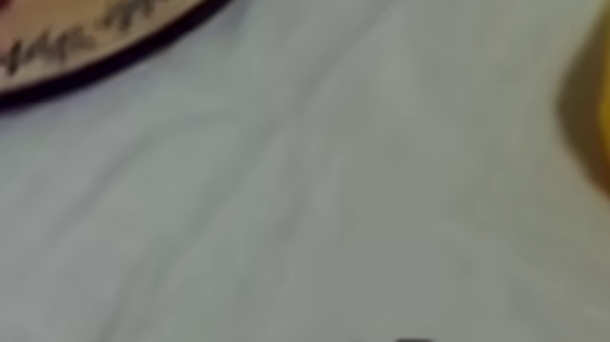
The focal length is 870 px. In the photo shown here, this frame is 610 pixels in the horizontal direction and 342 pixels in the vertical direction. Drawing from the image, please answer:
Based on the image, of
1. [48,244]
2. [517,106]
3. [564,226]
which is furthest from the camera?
[517,106]

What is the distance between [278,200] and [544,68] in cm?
13.4

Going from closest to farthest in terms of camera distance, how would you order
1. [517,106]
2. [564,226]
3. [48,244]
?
[48,244], [564,226], [517,106]

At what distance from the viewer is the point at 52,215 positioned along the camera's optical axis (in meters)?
0.29

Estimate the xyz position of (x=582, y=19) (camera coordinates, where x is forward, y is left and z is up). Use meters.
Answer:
(0.382, -0.126, 0.070)

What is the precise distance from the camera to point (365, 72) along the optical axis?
1.137 feet

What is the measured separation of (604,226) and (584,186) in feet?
0.06

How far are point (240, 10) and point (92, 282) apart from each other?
13.7cm

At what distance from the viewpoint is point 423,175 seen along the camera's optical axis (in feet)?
1.05

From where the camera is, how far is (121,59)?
337 mm

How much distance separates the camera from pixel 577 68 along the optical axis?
0.36 m

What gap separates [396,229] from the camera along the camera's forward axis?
0.30 meters

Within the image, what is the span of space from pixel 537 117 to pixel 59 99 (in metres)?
0.19

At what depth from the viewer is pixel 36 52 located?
1.052 ft

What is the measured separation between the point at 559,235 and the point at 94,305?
16.7 cm

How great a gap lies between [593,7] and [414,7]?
0.290 feet

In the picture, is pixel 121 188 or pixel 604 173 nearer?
pixel 121 188

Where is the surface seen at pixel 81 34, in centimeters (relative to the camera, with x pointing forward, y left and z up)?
(32.7, 8.7, 5.2)

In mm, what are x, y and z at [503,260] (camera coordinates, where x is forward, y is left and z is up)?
(303, -70, -32)

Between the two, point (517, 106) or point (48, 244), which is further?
point (517, 106)

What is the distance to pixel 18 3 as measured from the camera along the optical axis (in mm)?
340

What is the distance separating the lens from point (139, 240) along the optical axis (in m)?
0.29
